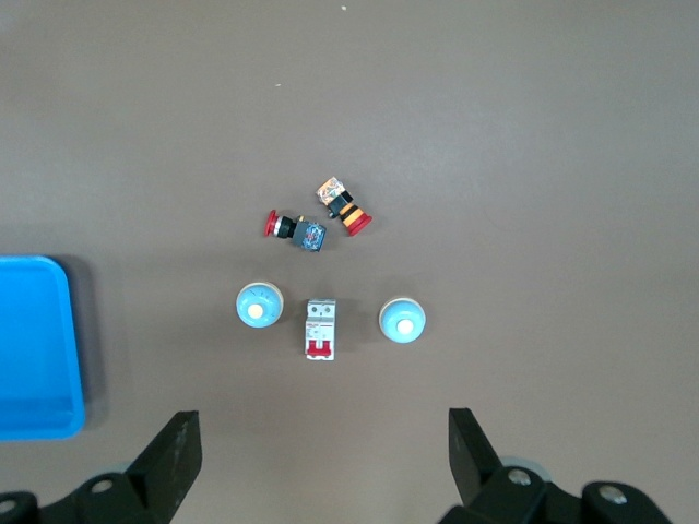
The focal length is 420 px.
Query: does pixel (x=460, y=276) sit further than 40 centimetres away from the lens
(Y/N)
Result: Y
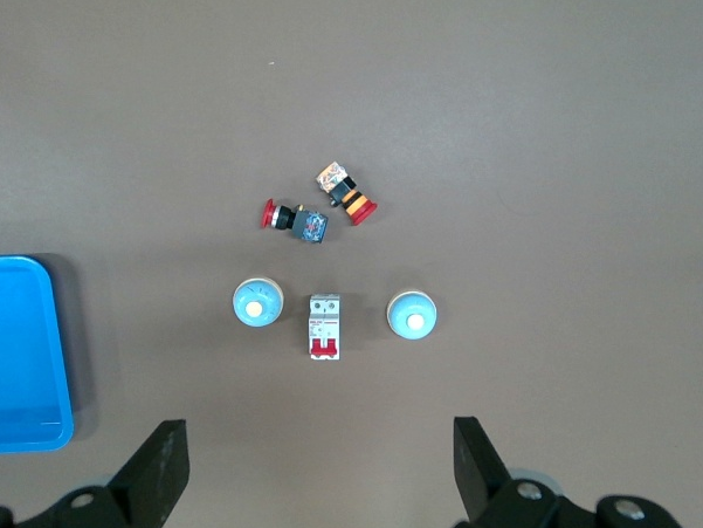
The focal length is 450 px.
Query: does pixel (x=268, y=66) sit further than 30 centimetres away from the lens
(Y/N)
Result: Y
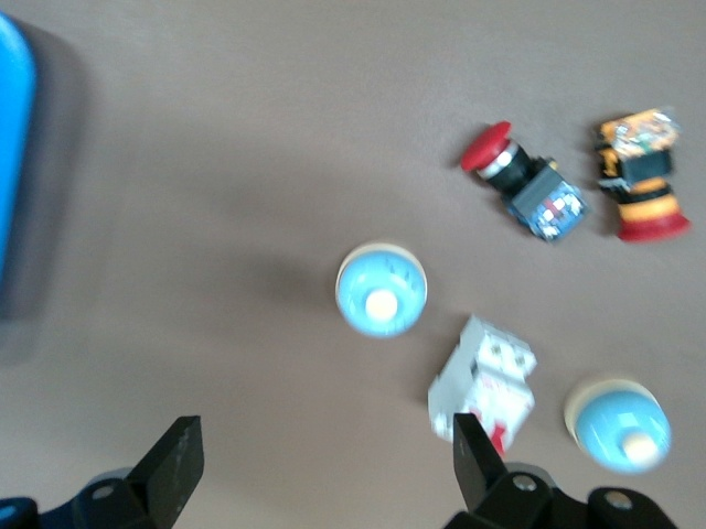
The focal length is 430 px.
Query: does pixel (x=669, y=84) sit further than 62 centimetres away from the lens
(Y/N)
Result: N
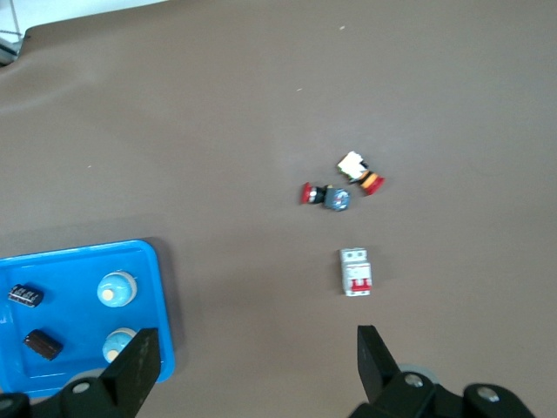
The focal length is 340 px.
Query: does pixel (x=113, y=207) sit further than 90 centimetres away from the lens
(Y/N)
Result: N
